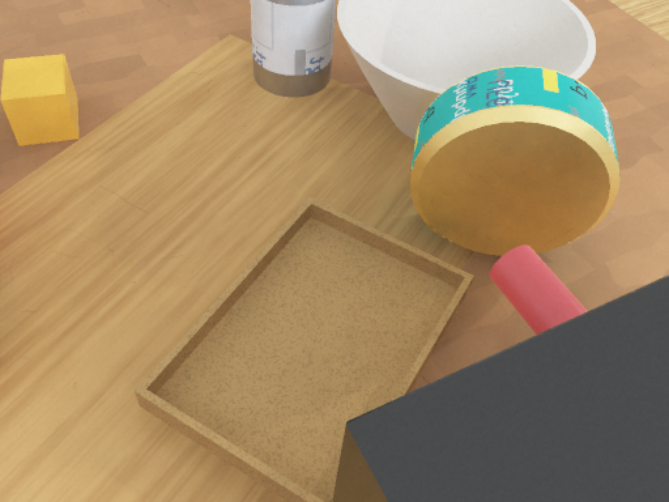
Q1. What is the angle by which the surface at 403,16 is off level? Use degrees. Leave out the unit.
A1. 60

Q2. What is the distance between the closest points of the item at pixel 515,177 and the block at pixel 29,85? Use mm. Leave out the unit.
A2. 172

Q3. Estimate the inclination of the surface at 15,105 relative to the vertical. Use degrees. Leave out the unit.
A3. 1

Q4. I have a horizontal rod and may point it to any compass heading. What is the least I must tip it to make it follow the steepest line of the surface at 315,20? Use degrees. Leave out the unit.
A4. 90

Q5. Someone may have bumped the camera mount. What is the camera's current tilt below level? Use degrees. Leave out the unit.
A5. 50

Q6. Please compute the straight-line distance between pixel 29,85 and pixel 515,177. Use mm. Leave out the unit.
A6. 236

